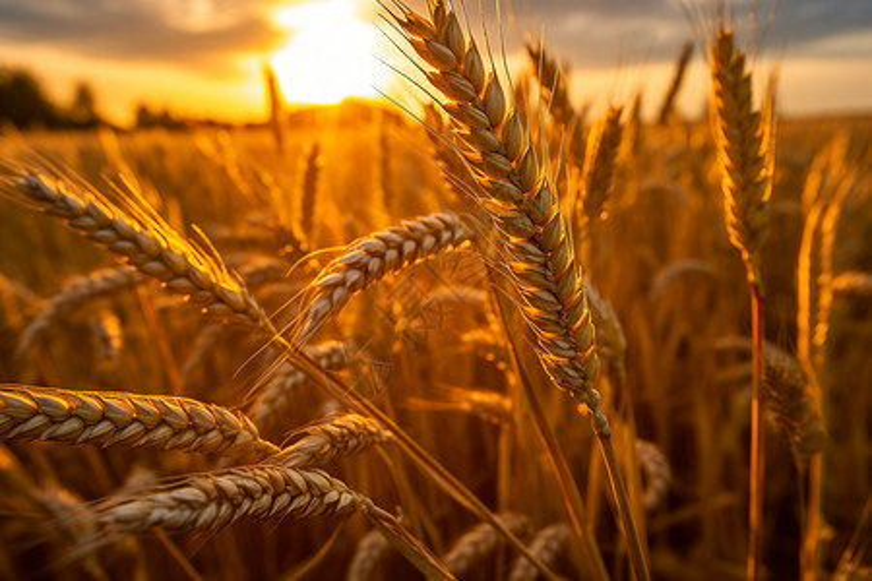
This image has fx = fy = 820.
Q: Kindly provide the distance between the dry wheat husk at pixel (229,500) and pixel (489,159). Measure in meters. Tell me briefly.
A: ~0.13 m
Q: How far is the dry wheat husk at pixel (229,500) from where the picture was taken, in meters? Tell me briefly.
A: About 0.24 m from the camera.
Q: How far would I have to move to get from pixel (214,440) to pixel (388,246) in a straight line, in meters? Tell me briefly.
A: Around 0.09 m.
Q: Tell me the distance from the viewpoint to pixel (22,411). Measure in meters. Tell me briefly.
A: 0.23 m or so.
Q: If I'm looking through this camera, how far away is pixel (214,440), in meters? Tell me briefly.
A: 0.26 m.
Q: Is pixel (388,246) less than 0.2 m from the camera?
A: Nope.
